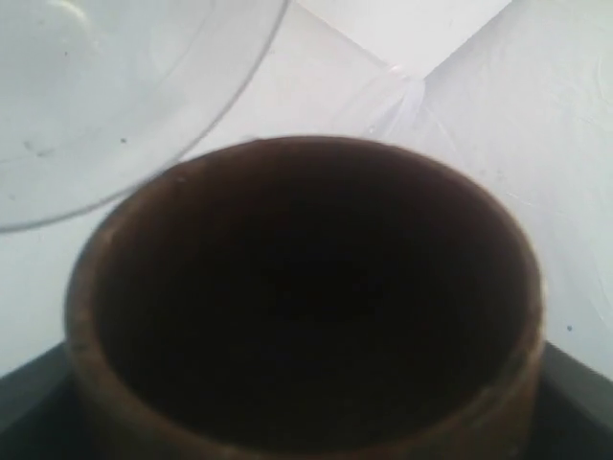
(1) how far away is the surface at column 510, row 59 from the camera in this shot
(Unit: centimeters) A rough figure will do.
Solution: Its depth is about 93cm.
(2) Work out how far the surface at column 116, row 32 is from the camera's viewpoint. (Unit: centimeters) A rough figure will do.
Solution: Close to 26cm.
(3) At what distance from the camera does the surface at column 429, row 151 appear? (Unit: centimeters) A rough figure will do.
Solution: The depth is 81cm.
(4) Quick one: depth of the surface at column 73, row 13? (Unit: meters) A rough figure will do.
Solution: 0.24m or so.
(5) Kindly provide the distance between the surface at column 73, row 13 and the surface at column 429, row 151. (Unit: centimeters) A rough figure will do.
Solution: Close to 66cm.
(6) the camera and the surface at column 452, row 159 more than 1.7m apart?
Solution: no
